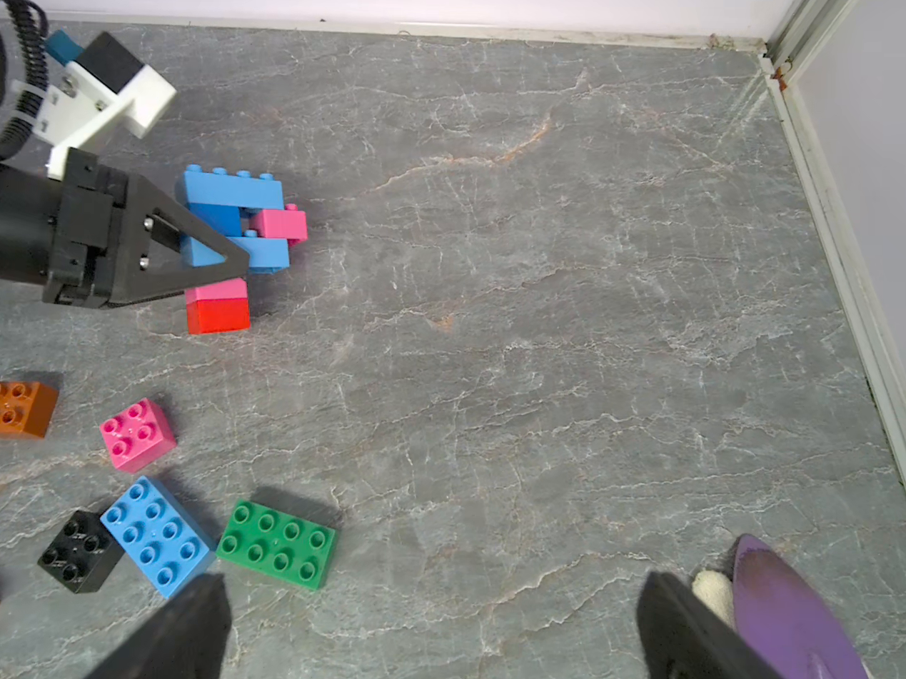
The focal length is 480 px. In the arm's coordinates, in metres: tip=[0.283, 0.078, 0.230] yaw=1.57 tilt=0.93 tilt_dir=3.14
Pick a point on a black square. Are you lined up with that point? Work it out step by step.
Black square: pixel (80, 550)
Going straight down, the gripper lands at: (431, 598)
Error right in the picture ≈ -0.206 m
Error up in the picture ≈ 0.021 m
Picture right, in the arm's axes = (cos(yaw), sin(yaw)) = (cos(1.57), sin(1.57)) = (0.001, 1.000)
Picture up, in the arm's axes = (-sin(yaw), cos(yaw)) = (-1.000, 0.001)
Move = error right × picture right + error up × picture up = -0.206 × (0.001, 1.000) + 0.021 × (-1.000, 0.001) = (-0.021, -0.206) m
Target = tip + move = (0.283, 0.078) + (-0.021, -0.206) = (0.262, -0.128) m
Length of the move = √((-0.021)² + (-0.206)²) = 0.207 m
Lined up (within 0.02 m)? 0.207 ≥ 0.02, so no
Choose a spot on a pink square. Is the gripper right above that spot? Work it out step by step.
Pink square: pixel (138, 433)
Going straight down, the gripper lands at: (431, 598)
Error right in the picture ≈ -0.186 m
Error up in the picture ≈ 0.085 m
Picture right, in the arm's axes = (cos(yaw), sin(yaw)) = (cos(1.57), sin(1.57)) = (0.001, 1.000)
Picture up, in the arm's axes = (-sin(yaw), cos(yaw)) = (-1.000, 0.001)
Move = error right × picture right + error up × picture up = -0.186 × (0.001, 1.000) + 0.085 × (-1.000, 0.001) = (-0.085, -0.186) m
Target = tip + move = (0.283, 0.078) + (-0.085, -0.186) = (0.198, -0.108) m
Length of the move = √((-0.085)² + (-0.186)²) = 0.205 m
Lined up (within 0.02 m)? 0.205 ≥ 0.02, so no
